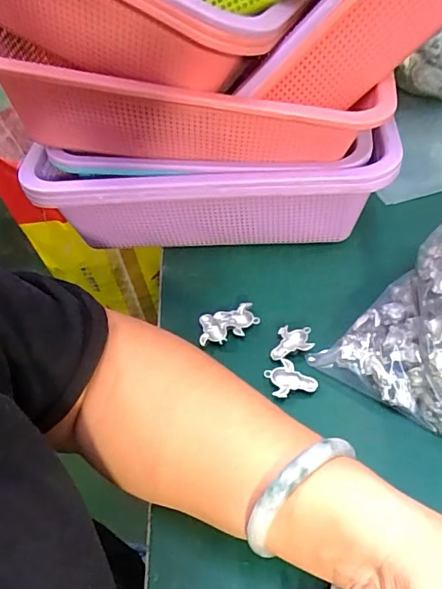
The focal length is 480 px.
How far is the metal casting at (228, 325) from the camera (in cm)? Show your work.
Edge pixels: (198, 339), (259, 320)
Actual size: about 5.0 cm
Size in the image = sqrt((259 - 198)^2 + (339 - 320)^2) = 64 px
Distance from the camera = focal length * actual size / size in the image = 480 * 5.0 / 64 = 37.5 cm
